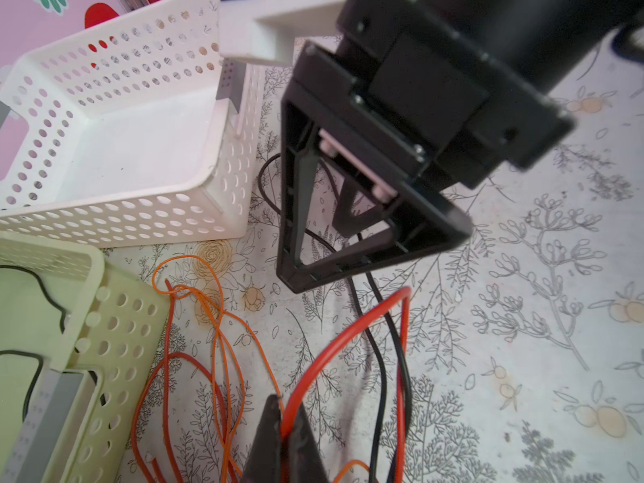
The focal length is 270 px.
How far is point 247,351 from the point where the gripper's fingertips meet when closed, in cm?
11.1

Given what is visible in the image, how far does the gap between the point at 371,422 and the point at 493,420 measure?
65mm

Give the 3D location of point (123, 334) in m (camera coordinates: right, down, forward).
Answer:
(-0.138, 0.060, 0.168)

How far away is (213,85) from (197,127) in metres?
0.056

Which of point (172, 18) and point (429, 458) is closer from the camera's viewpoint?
point (429, 458)

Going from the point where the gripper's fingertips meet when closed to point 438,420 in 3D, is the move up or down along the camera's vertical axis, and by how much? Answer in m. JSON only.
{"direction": "down", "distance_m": 0.042}

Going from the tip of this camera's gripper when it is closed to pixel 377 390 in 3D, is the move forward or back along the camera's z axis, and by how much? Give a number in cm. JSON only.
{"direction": "forward", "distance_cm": 8.1}

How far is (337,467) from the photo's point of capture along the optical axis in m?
0.159

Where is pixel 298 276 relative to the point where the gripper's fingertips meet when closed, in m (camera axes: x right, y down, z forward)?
(0.002, -0.039, 0.035)

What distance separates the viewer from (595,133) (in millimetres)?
218

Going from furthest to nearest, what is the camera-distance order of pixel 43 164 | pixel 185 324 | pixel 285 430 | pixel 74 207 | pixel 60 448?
pixel 43 164, pixel 185 324, pixel 74 207, pixel 60 448, pixel 285 430

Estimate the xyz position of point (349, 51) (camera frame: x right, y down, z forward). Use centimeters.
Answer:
(0.7, -5.0, 8.0)

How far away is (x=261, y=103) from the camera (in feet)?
0.917

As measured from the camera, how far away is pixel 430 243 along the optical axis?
3.31 inches

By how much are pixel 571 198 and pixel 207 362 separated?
0.894 ft

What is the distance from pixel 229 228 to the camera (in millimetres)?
209

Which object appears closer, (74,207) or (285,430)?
(285,430)

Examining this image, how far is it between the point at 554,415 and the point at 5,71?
2.160 feet

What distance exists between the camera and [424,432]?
161 mm

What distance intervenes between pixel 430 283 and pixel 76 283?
1.038ft

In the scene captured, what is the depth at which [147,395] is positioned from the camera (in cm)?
19.0

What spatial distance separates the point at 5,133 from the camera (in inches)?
9.95

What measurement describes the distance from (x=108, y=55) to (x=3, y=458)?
37.6 centimetres

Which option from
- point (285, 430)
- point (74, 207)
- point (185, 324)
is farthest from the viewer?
point (185, 324)

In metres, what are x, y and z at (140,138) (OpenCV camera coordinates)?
(-0.220, -0.116, 0.303)

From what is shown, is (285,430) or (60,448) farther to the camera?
(60,448)

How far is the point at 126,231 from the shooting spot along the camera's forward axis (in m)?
0.209
